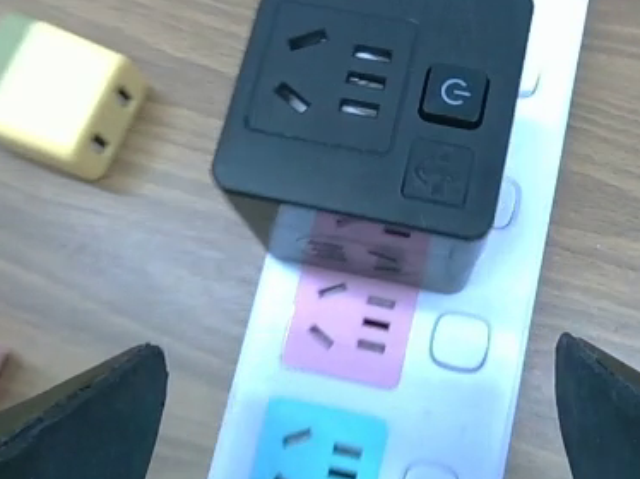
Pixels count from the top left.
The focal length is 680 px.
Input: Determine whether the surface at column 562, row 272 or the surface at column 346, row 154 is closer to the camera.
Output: The surface at column 346, row 154
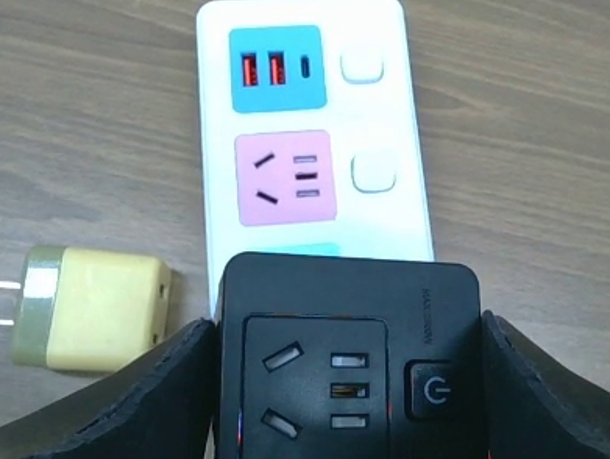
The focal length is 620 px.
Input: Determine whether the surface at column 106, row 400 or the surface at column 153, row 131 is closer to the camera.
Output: The surface at column 106, row 400
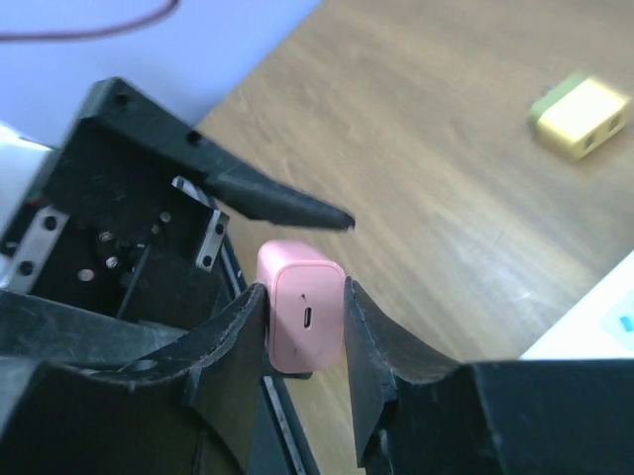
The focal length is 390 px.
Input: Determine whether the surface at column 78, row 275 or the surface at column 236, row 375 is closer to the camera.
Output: The surface at column 236, row 375
